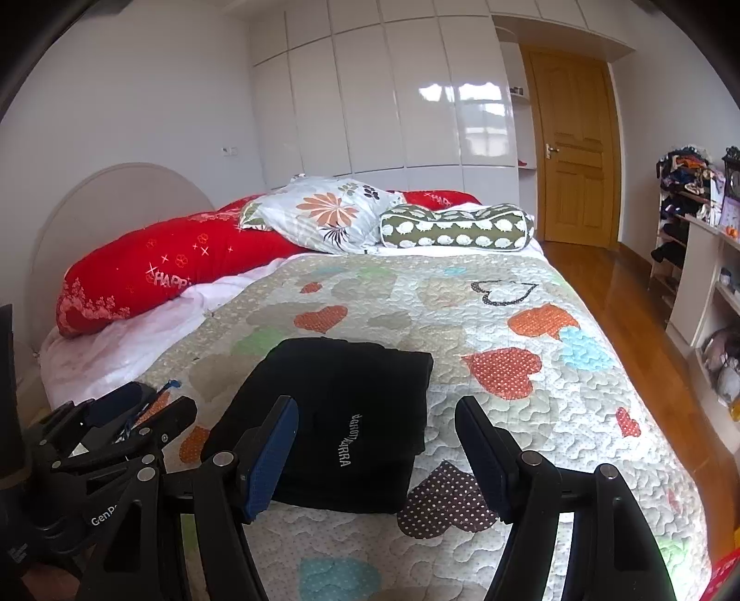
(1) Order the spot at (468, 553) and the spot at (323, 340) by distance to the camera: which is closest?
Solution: spot at (468, 553)
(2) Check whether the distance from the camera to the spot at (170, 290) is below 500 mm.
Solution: no
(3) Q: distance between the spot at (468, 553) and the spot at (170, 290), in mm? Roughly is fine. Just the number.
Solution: 916
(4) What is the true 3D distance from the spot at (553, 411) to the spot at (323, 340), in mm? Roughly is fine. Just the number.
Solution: 274
